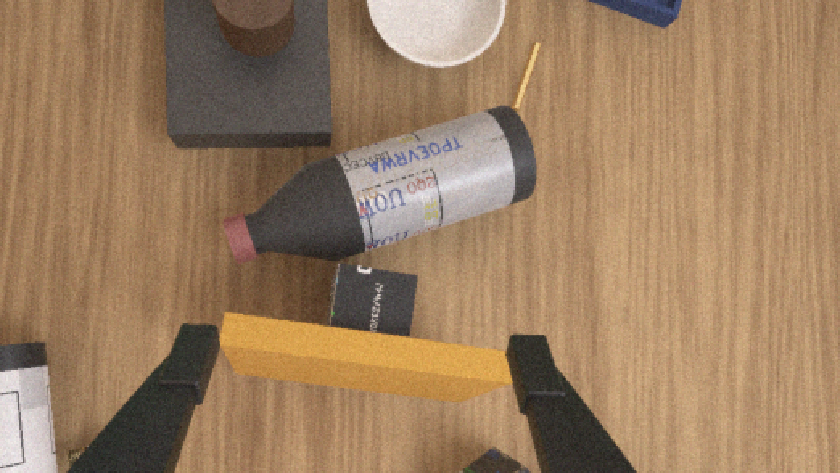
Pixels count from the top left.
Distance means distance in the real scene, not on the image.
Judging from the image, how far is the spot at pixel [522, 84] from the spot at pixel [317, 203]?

0.190 m

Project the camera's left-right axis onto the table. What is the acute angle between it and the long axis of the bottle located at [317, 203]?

19°

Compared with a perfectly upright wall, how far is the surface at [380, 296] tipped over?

90°

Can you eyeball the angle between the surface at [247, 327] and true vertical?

77°

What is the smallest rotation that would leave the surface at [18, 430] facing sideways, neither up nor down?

51°

